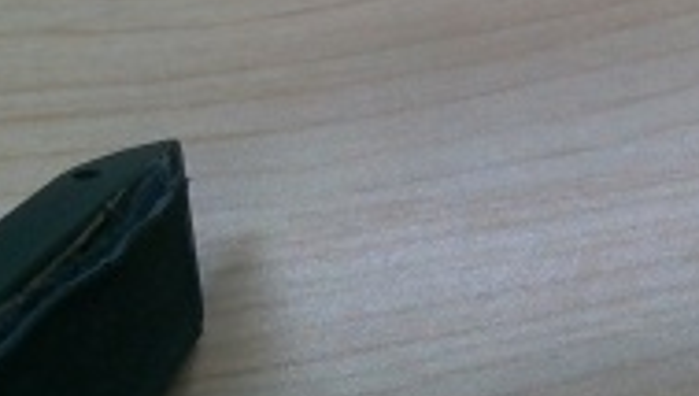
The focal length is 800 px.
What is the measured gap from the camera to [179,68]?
0.387ft

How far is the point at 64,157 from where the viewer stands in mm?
116

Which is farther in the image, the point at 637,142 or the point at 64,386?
the point at 637,142

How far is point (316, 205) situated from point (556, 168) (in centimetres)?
3.2

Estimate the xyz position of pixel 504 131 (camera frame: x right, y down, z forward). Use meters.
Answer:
(0.021, -0.009, 0.106)

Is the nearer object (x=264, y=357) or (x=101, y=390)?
(x=101, y=390)

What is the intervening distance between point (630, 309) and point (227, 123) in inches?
2.32

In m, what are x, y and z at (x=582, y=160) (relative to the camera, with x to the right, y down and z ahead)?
(0.031, -0.005, 0.102)

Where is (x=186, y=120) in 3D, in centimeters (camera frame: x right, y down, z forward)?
(-2.2, -1.1, 11.5)

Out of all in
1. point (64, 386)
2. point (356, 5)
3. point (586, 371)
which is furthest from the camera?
point (356, 5)

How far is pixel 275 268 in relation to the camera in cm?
10.4

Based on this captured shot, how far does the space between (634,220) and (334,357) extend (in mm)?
41

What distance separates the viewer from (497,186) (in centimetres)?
10.3

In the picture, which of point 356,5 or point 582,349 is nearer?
point 582,349

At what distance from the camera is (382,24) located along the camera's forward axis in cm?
11.5

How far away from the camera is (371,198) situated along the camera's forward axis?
10.5cm

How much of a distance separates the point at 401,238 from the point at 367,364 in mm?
16

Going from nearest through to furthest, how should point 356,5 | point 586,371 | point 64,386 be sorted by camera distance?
point 64,386, point 586,371, point 356,5

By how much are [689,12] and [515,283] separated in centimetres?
4.8

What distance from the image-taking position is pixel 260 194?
0.11 meters

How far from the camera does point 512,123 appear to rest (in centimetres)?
10.6

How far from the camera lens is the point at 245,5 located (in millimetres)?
121
